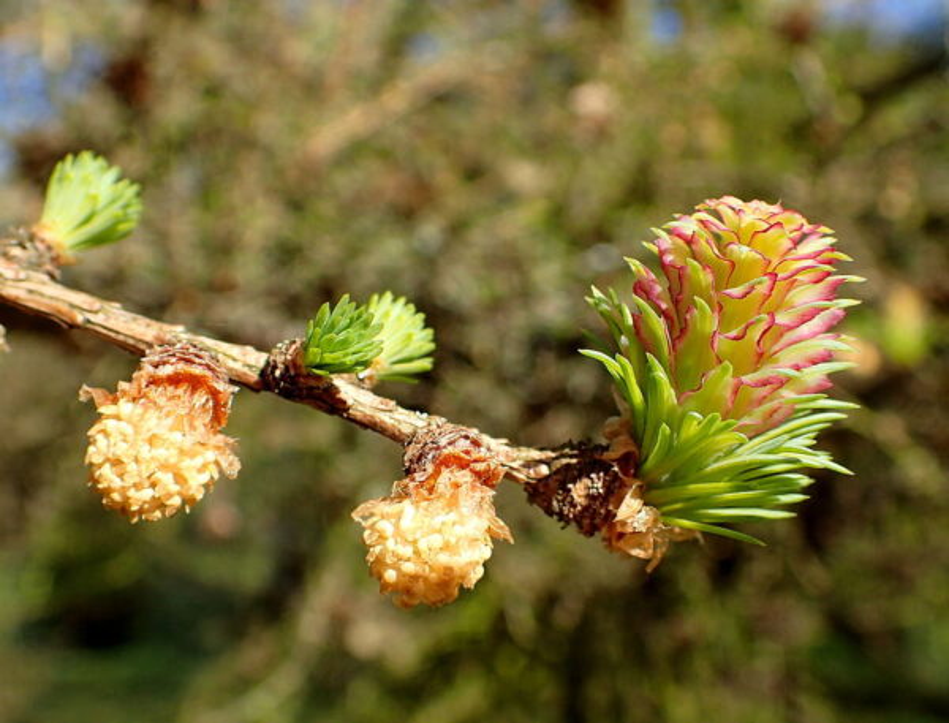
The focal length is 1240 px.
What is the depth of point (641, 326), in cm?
8.1
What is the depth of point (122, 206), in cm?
9.8
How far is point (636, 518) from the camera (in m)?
0.08
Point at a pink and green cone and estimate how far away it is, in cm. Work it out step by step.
Pixel: (728, 361)
Opposite edges: (706, 529), (750, 203)
Size in pixels = √((750 − 706)² + (529 − 203)²) = 329 px
Real size ≈ 2.1 cm
Distance from the camera = focal length × real size ÷ size in pixels = 1240 × 2.1 ÷ 329 = 7.9 cm
